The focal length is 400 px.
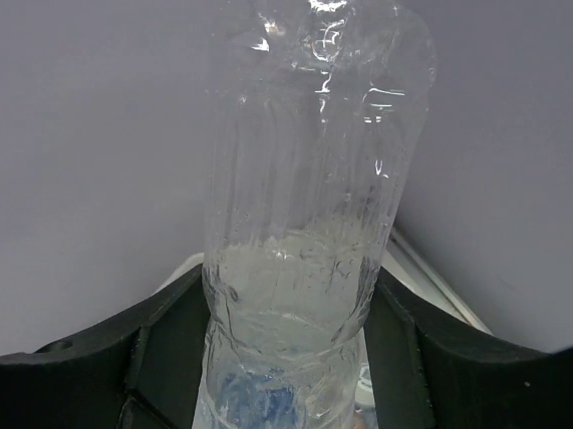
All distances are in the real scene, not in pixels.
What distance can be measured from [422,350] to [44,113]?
0.375 m

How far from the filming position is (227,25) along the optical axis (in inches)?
14.16

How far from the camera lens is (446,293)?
0.576 m

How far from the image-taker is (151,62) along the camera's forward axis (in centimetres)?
35.9

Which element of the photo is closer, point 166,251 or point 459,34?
point 459,34

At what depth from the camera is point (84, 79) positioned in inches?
13.43

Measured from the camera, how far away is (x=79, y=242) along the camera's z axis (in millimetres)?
448

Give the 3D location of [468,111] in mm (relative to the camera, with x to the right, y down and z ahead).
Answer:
(197, -112, 422)

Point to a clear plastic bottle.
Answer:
(310, 206)

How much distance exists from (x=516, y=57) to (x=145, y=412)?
0.394 meters

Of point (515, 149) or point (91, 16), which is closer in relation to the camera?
point (91, 16)

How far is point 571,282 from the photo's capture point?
0.390 m

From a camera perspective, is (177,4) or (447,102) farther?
(447,102)

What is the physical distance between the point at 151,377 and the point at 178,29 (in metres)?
0.337

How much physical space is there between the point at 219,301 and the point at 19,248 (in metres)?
0.375

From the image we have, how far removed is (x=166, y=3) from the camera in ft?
1.092

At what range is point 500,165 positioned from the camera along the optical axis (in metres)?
0.414

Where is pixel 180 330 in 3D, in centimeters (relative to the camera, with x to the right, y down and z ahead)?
(-2.8, 3.0, 10.5)
